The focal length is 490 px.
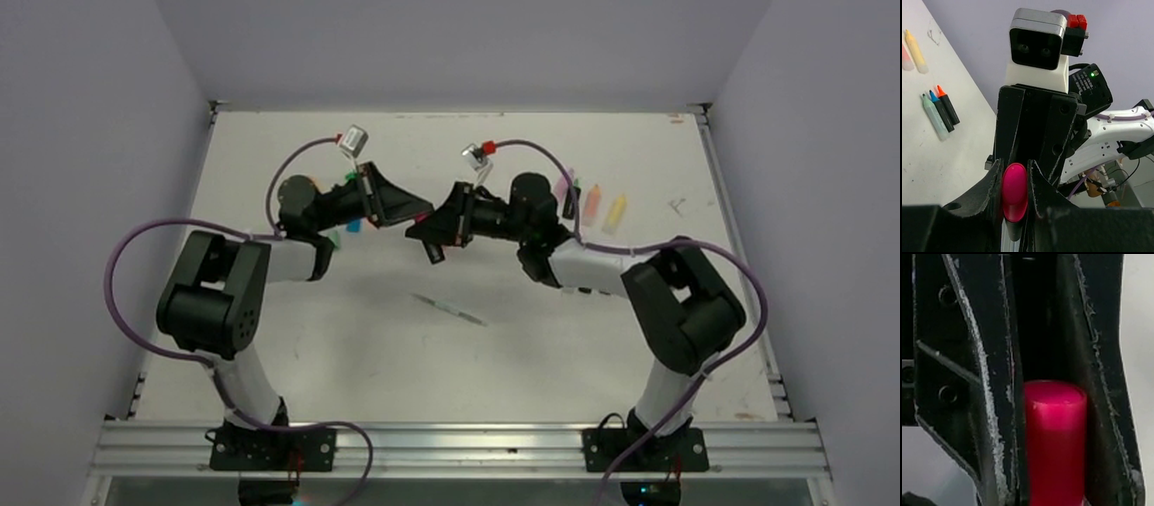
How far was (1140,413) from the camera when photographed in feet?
1.431

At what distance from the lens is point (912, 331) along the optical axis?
165 millimetres

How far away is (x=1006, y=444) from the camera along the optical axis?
9.1 cm

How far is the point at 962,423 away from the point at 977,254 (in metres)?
0.049

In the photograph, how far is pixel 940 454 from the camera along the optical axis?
811 millimetres

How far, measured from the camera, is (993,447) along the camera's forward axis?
92 mm

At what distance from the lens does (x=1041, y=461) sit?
0.096 m

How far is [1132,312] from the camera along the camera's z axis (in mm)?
521

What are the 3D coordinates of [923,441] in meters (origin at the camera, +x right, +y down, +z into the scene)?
(-0.168, 0.101, 0.792)

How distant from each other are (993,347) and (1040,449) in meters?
0.023

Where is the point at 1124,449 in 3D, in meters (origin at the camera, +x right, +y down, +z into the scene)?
(0.018, 0.013, 0.092)

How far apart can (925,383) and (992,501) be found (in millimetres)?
65

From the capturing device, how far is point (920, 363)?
0.150m

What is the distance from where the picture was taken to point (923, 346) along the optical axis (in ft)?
0.473

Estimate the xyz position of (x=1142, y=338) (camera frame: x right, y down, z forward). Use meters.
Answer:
(0.113, -0.040, 0.484)
